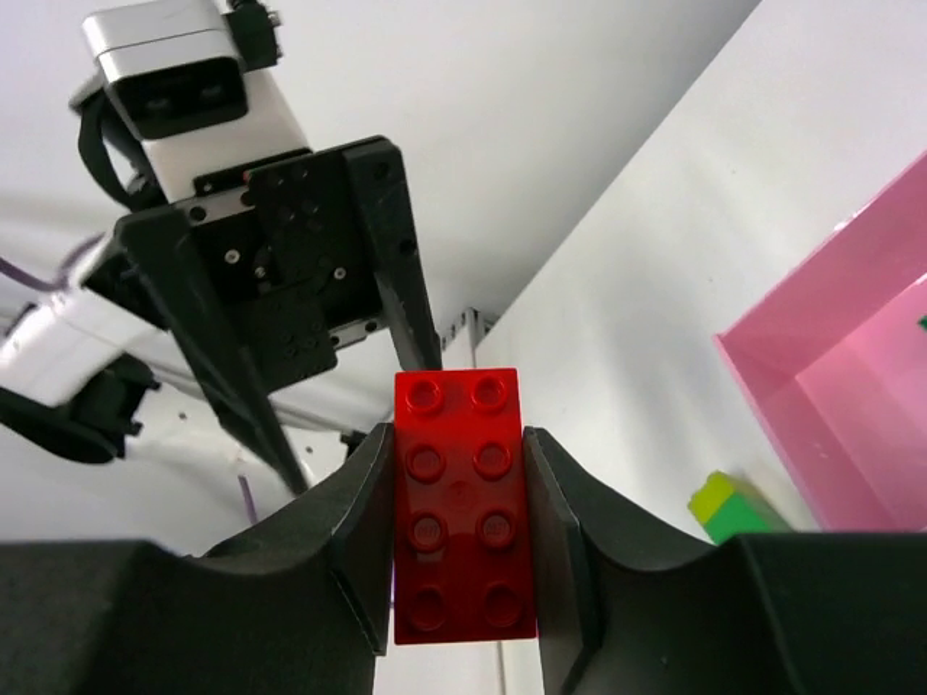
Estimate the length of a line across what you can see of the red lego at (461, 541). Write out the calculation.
Real span ≈ 6.2 cm
Edge pixels: (455, 369), (466, 640)
Apparent span = √((466 − 455)² + (640 − 369)²) = 271 px
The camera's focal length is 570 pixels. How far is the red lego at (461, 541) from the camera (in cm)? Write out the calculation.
Distance = focal length × real span / apparent span = 570 × 6.2 / 271 = 13.0 cm
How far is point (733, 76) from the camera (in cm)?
53.5
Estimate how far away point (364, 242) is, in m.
0.250
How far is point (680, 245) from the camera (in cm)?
51.4
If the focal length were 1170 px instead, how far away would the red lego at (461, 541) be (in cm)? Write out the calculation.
Distance = focal length × real span / apparent span = 1170 × 6.2 / 271 = 26.8 cm
